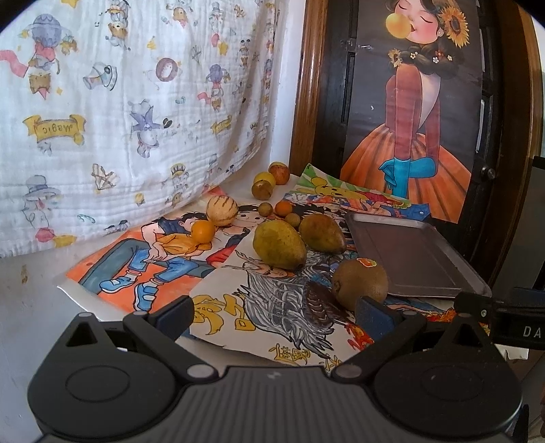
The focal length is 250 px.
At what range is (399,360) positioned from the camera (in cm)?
6.0

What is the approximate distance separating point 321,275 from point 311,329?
0.333ft

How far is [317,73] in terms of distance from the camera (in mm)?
688

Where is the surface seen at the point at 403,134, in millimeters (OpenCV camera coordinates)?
(520, -415, 867)

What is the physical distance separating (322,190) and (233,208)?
0.405 m

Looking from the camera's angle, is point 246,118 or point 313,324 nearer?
point 313,324

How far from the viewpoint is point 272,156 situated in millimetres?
835

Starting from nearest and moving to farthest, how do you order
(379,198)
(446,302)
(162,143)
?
(446,302) < (162,143) < (379,198)

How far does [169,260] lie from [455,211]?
44.62 inches

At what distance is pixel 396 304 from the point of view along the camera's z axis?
25.8 centimetres

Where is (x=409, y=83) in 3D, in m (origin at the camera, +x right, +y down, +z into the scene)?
(0.545, -0.617, 0.775)

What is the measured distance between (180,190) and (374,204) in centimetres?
44.0

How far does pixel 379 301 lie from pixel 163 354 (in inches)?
8.54

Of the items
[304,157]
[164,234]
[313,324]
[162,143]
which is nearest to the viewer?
[313,324]

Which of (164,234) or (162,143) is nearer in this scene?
(162,143)

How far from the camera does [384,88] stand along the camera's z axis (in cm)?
81.5

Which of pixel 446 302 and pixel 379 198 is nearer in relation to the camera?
pixel 446 302

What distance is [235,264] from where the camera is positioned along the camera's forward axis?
30.3 centimetres

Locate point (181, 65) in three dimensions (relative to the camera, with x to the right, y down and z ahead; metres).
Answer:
(-0.127, -0.233, 0.269)

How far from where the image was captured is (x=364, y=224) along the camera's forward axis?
0.498 meters

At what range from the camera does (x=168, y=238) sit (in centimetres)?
33.8

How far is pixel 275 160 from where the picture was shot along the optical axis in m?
0.838

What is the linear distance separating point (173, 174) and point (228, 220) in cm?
11.3
